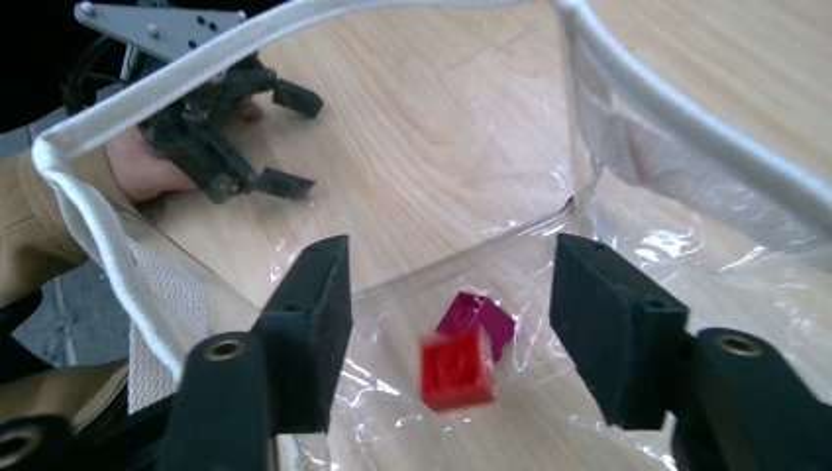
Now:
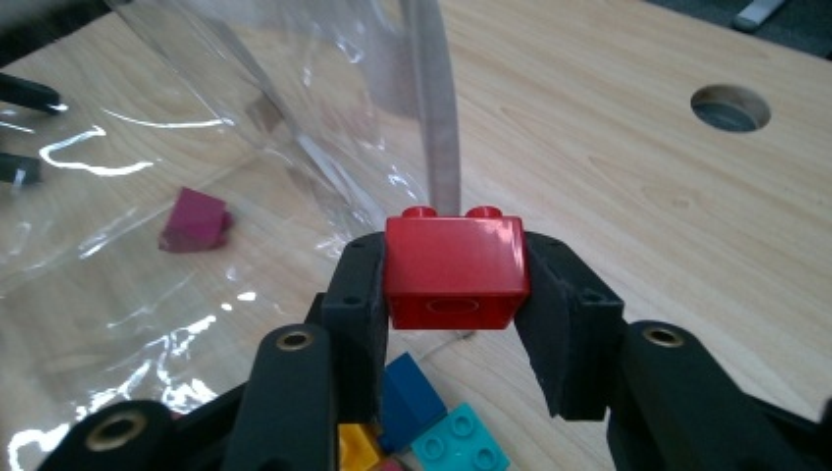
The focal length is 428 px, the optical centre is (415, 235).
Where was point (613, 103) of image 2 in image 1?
out of view
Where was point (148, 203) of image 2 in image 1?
[417, 250]
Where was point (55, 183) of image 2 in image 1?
[322, 201]
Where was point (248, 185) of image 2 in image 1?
[523, 255]
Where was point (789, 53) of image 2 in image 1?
out of view
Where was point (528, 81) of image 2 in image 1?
out of view
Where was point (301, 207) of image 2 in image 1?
hidden
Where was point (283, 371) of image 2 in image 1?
on the gripper
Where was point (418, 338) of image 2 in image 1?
out of view
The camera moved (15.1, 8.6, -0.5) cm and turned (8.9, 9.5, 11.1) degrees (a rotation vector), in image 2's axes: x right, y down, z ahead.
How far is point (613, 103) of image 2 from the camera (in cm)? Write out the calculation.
Match in image 1: out of view, so can't triangulate
Depth by eye ~ 30.9 cm
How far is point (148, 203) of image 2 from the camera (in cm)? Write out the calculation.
Match in image 1: (417, 250)
Lens distortion: small
With the camera's turn undone = (417, 250) rotated by (-8.9, -9.5, -11.1) degrees = (355, 324)
Parallax in x = 355 - 148 = 207 px
Pixels from centre = 355 - 415 = -60 px
Depth = (focal length * move right - pixels from centre * move ahead) / parallax = (428 * 15.1 - (-60) * (-0.5)) / 207 = (6462.8 - 30) / 207 = 6432.8 / 207 = 31.1 cm
